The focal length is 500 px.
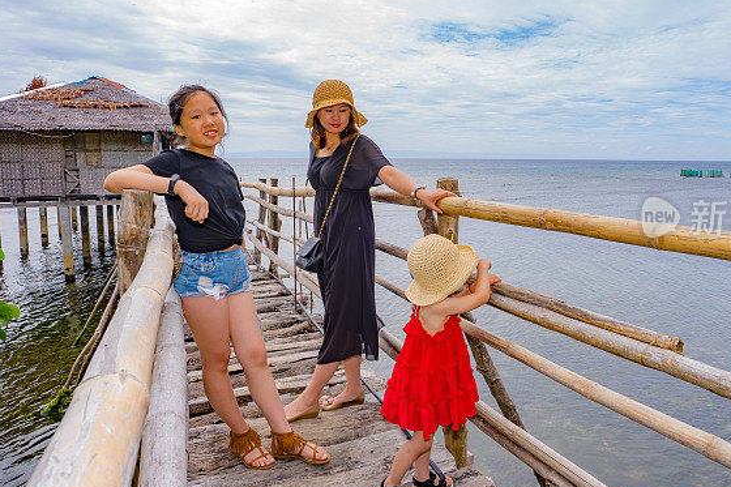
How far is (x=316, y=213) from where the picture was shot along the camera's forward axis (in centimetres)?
330

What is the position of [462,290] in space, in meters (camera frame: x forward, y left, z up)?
(2.76, -0.54, -0.26)

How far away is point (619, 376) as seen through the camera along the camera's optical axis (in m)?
10.7

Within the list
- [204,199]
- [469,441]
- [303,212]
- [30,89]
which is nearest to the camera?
[204,199]

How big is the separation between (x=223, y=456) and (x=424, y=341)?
153 centimetres

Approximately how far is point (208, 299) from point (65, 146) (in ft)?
64.2

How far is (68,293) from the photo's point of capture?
17203 mm

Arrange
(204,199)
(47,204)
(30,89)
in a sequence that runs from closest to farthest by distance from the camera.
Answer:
(204,199), (47,204), (30,89)

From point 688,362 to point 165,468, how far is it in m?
1.81

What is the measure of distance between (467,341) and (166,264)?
1.86 m

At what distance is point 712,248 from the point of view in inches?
64.8

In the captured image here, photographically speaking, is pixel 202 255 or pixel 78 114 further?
pixel 78 114

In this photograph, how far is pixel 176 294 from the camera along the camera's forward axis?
2.69 metres

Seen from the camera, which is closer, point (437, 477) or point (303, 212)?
point (437, 477)

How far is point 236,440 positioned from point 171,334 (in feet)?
3.73

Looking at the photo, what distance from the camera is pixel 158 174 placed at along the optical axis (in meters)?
2.51

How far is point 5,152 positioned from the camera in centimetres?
1850

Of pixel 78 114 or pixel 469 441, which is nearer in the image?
pixel 469 441

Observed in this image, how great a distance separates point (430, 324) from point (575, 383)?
75 cm

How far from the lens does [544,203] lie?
46.1m

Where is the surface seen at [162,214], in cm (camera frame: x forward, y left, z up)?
(467, 179, 26)

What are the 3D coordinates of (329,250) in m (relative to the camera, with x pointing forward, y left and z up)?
(3.14, 0.21, -0.04)

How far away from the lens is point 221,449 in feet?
10.7
